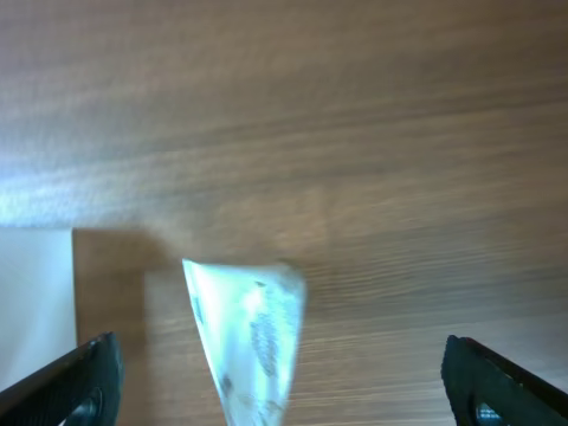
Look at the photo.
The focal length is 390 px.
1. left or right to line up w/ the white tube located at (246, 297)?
left
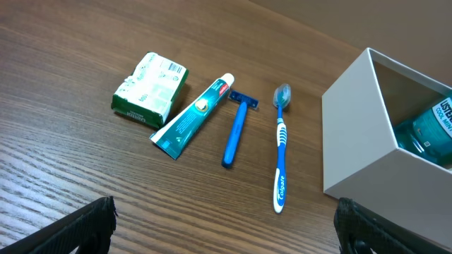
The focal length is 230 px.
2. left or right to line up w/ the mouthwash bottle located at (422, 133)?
right
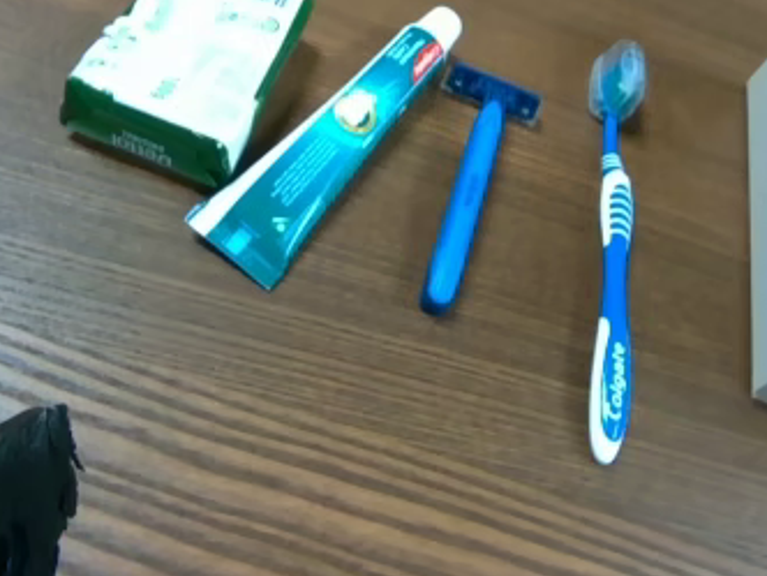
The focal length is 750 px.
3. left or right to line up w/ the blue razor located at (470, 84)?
right
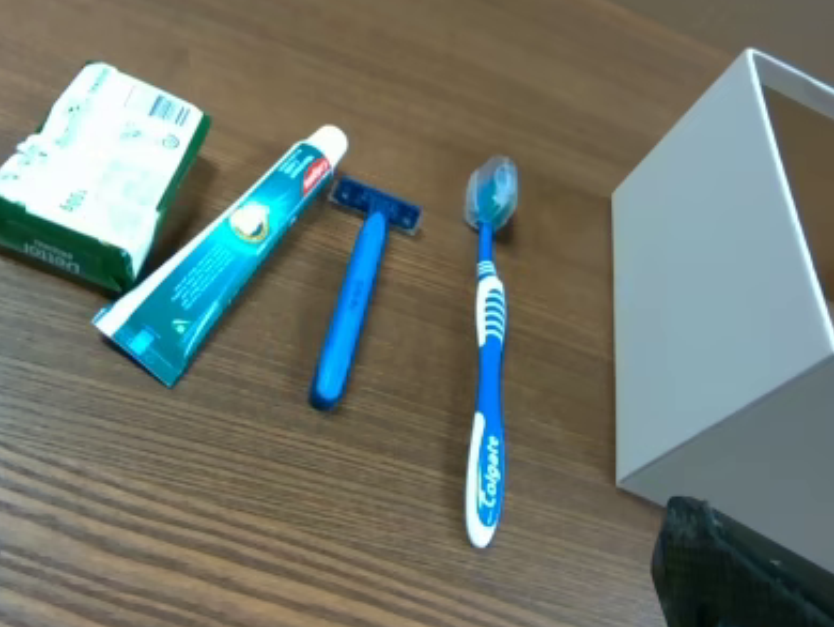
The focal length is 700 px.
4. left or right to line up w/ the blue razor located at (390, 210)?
right
